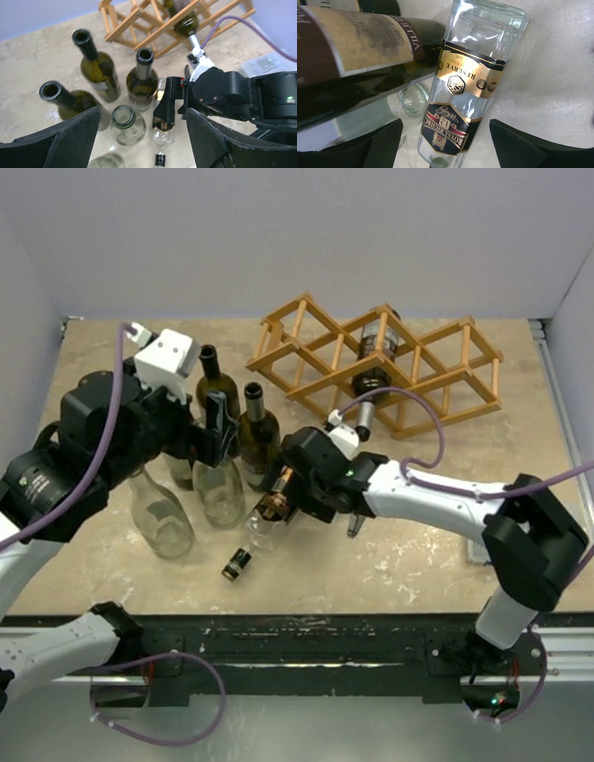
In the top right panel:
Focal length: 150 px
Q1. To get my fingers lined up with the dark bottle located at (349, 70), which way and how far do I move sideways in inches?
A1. left: 2.2 in

